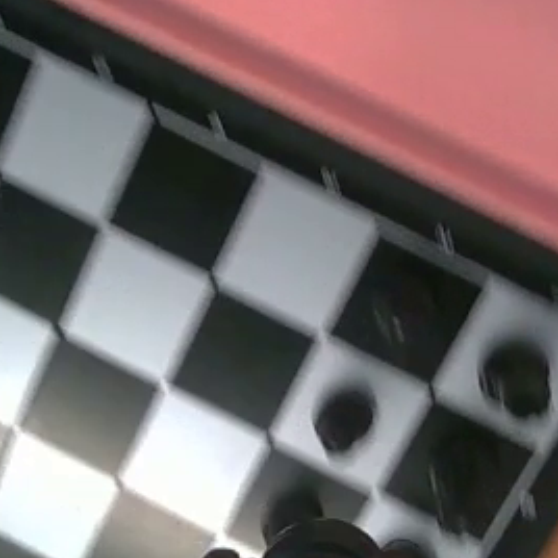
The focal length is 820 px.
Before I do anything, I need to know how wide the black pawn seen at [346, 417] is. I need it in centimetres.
1.8

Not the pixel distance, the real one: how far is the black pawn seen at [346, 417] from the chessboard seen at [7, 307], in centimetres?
9.6

